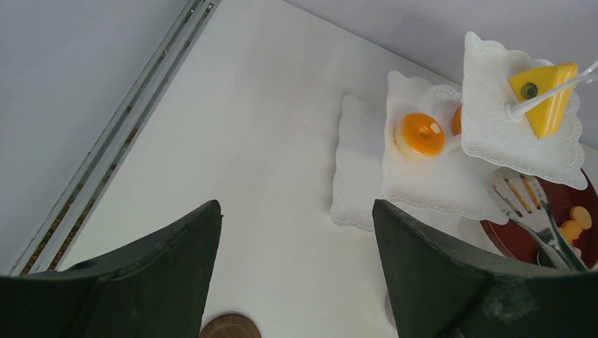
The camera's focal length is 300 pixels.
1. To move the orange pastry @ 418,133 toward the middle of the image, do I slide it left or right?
Left.
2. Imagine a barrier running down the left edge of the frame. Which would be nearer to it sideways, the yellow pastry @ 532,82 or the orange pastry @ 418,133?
The orange pastry.
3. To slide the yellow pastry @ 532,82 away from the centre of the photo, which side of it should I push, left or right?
Left.
